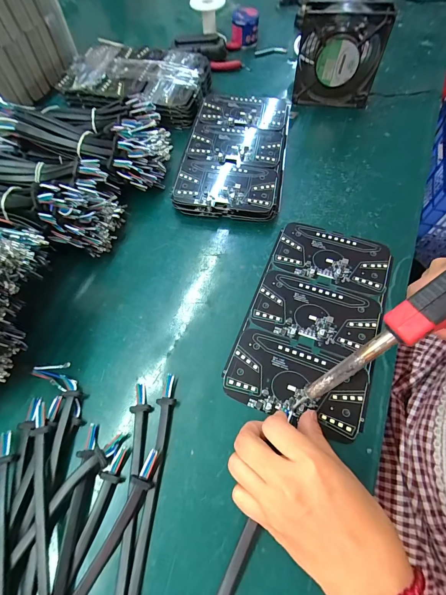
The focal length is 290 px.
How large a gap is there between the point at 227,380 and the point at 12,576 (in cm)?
22.3

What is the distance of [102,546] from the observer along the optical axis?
9.40 inches

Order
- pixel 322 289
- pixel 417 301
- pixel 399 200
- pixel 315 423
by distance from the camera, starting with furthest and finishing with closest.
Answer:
1. pixel 399 200
2. pixel 322 289
3. pixel 315 423
4. pixel 417 301

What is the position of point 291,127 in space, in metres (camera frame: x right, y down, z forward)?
(0.110, -0.274, 0.472)

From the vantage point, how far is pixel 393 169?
1.364 ft

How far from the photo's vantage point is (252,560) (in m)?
0.227

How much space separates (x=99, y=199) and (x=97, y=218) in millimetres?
23

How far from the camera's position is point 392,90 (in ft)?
1.639

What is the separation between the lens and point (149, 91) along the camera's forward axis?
1.497ft

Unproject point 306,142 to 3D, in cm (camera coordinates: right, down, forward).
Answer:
(13.2, -24.4, 46.1)

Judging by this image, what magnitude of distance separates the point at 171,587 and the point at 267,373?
18.3 centimetres

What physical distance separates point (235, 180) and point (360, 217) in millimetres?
171

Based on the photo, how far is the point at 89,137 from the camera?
14.67 inches

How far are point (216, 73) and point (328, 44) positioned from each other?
8.04 inches

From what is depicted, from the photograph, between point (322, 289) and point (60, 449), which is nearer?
point (60, 449)

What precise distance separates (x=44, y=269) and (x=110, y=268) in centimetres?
8.0

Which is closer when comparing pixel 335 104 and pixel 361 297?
pixel 361 297

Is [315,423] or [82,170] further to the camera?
[82,170]

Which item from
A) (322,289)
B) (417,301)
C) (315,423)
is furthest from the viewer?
(322,289)

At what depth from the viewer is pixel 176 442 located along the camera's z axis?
0.273 meters

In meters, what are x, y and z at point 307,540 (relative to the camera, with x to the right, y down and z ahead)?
(0.055, 0.158, 0.190)

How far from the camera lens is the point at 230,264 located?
360 millimetres

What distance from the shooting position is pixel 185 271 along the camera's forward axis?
0.359 metres
